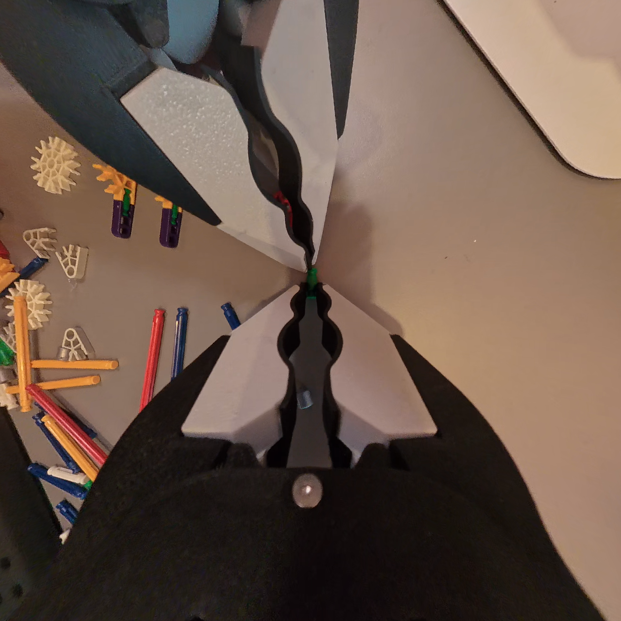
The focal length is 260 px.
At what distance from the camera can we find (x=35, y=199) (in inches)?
7.78

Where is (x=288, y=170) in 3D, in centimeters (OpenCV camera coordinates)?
(-0.9, -5.7, 10.6)

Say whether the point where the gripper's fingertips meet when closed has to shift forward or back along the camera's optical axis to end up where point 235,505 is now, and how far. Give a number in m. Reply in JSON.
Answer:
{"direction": "back", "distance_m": 0.105}

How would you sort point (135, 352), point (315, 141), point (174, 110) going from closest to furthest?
point (174, 110) → point (315, 141) → point (135, 352)

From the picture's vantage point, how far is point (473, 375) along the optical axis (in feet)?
0.458

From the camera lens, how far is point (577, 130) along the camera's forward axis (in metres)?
0.123

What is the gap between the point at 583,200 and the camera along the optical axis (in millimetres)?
126

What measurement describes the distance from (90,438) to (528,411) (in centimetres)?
27.8

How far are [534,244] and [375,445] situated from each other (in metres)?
0.137

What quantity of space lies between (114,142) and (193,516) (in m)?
0.085

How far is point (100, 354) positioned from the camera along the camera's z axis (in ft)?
0.627

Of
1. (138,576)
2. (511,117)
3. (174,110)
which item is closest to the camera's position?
(138,576)

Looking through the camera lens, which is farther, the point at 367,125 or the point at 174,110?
the point at 367,125

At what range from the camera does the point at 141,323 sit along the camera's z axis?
0.183 m

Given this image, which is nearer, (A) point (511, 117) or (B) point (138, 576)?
(B) point (138, 576)

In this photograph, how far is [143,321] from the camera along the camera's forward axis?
18.2cm

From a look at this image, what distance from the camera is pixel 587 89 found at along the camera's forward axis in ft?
0.397

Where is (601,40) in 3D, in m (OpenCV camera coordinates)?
(0.133, -0.123, 0.119)

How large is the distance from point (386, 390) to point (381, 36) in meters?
0.186

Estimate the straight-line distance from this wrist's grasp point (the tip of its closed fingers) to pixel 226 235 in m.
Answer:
0.065

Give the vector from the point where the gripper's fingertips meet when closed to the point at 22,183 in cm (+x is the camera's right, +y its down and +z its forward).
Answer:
(-22.1, -8.3, 4.7)

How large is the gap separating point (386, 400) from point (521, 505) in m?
0.032

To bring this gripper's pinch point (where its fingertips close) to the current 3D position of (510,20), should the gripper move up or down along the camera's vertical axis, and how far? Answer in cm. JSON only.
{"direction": "up", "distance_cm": 12.5}

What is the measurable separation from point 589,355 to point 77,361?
0.313 meters

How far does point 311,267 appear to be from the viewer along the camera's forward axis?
0.151 meters

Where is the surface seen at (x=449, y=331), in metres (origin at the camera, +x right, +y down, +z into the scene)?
(0.076, 0.012, 0.142)

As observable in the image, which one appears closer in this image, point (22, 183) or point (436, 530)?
point (436, 530)
